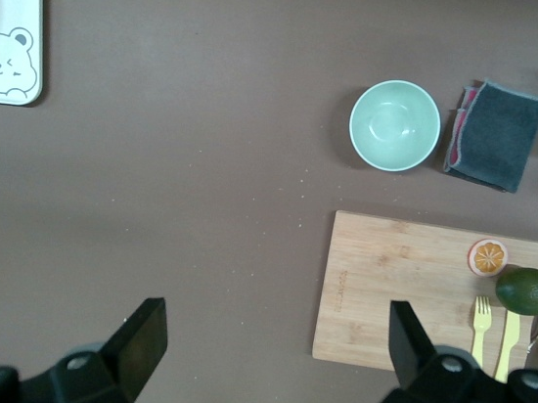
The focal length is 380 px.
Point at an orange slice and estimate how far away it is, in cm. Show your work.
Pixel: (487, 257)
Opposite edges: (469, 258), (507, 258)
Size in pixels = 507 - 469 = 38 px
Physical size ≈ 5.6 cm
Depth = focal length * physical size / size in pixels = 380 * 5.6 / 38 = 56.0 cm
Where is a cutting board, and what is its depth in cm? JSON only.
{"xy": [383, 260], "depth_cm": 56.4}
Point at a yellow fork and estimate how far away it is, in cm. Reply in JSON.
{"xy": [481, 309], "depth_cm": 56.1}
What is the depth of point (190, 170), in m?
0.569
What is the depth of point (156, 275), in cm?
59.1
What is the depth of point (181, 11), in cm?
54.1
